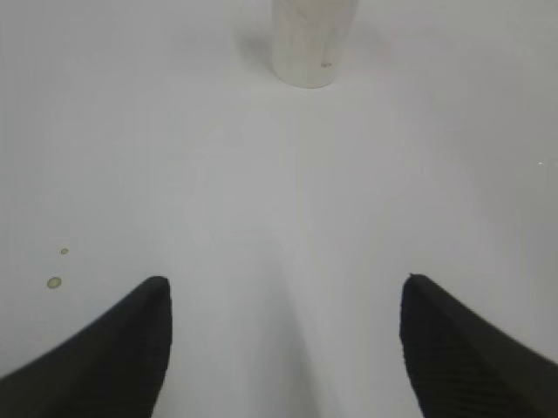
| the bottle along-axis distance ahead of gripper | 217 millimeters |
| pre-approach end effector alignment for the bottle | right 18 millimeters / up 74 millimeters |
